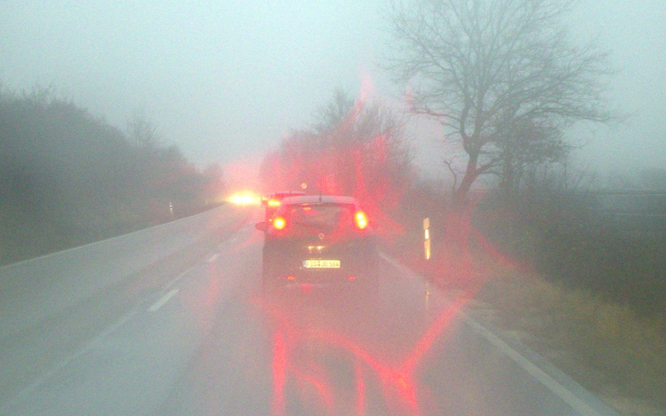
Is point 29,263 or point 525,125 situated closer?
point 29,263

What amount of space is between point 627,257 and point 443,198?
4.61 meters

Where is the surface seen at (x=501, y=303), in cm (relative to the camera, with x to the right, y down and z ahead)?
(227, 128, 1872)

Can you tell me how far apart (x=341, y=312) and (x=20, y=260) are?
475 inches

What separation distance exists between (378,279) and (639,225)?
970 cm

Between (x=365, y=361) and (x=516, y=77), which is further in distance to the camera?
(x=516, y=77)

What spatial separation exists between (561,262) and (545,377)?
64.1ft

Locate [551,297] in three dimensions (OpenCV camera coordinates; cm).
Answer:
(269, 110, 1711)

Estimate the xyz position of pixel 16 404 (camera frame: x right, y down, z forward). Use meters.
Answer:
(-2.31, 1.43, 10.17)

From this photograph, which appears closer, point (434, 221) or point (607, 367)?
point (607, 367)

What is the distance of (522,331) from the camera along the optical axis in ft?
49.8

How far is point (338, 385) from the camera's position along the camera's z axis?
731 inches

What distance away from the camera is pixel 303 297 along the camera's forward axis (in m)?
18.7

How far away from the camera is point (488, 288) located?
837 inches

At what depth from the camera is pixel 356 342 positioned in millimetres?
18544

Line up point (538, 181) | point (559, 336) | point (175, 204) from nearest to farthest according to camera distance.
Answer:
point (559, 336) → point (538, 181) → point (175, 204)

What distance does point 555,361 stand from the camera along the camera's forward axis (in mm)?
12150

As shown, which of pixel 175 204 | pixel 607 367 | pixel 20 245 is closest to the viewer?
pixel 607 367

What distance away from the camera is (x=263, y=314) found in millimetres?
18488

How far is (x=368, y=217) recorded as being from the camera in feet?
61.5

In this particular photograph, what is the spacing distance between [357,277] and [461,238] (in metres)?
10.6

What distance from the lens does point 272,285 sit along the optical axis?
18.7 m

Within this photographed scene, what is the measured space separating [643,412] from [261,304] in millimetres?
8688
